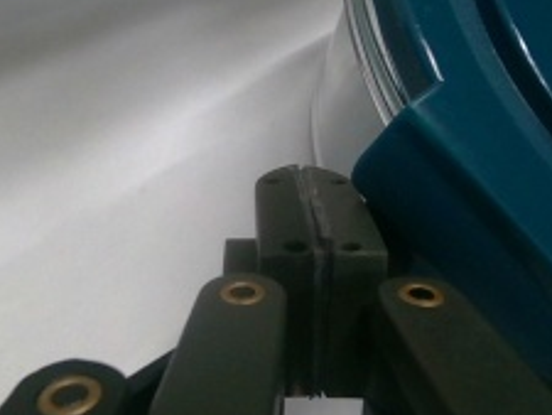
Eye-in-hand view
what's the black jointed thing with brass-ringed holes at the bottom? a robot gripper
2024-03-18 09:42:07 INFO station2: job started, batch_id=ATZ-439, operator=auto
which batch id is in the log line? The batch id is ATZ-439.
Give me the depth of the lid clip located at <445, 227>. In camera coordinates, the lid clip located at <445, 227> has a depth of 8.7 cm.
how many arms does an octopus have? An octopus has eight arms.
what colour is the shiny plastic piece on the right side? It's a dark teal blue.
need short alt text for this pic Closed black gripper jaws beside a teal plastic piece with a clear rim, against a pale background.
